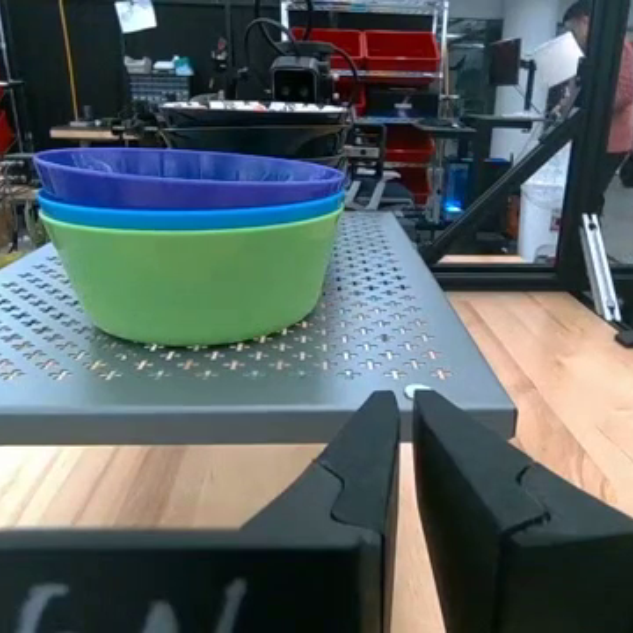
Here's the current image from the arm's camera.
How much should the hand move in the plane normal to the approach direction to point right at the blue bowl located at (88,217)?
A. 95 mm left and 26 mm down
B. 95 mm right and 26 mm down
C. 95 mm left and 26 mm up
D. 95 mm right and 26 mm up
C.

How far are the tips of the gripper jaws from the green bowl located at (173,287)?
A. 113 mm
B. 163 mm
A.

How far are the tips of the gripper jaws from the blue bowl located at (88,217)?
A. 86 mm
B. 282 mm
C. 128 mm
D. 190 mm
C.

